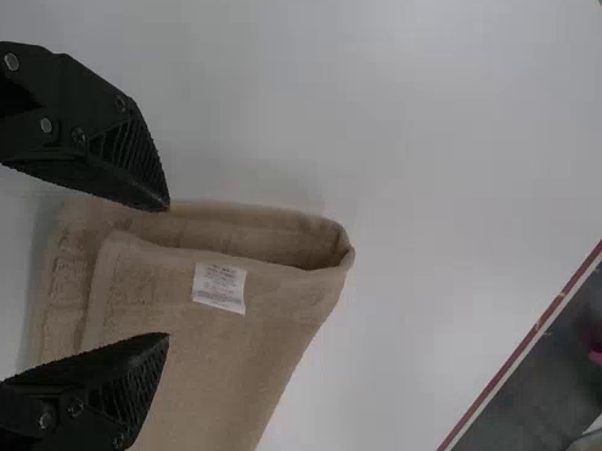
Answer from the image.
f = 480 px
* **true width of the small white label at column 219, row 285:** 3 cm.
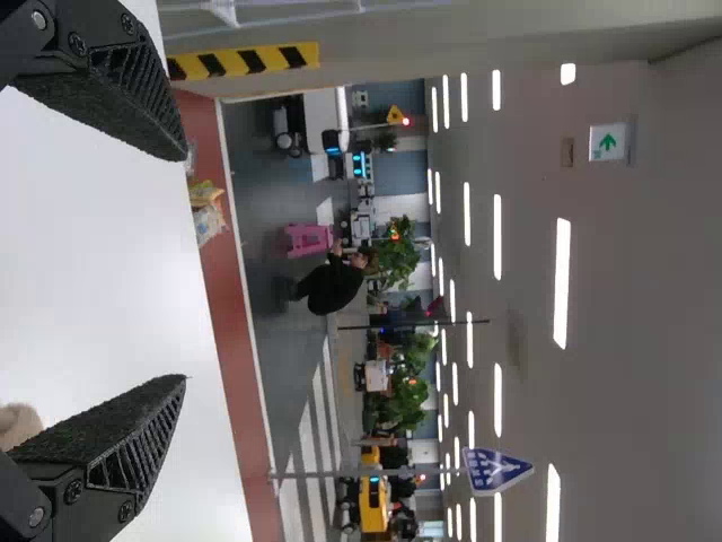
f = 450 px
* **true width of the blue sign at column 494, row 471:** 47 cm.
